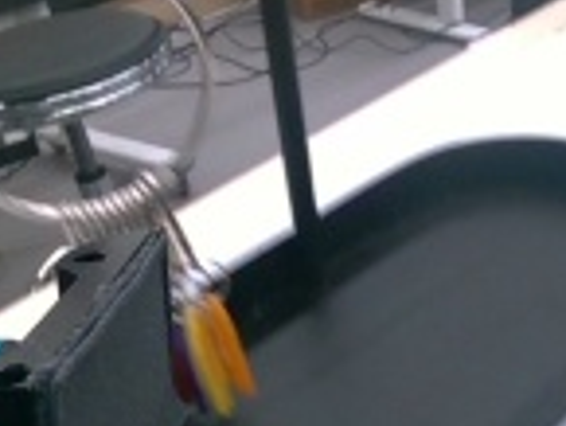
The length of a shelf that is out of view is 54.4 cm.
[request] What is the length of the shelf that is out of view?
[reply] 54.4 cm
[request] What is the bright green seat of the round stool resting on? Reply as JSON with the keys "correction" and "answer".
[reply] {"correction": "the stool's seat is dark grey or black, not bright green", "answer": "a metal post"}
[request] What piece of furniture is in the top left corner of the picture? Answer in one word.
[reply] Stool
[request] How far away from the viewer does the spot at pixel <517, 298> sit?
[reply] 38.0cm
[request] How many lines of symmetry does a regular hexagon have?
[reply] A regular hexagon has six lines of symmetry.
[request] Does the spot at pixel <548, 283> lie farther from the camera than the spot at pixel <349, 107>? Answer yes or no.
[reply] no
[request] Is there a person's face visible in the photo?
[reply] No, no face is visible.
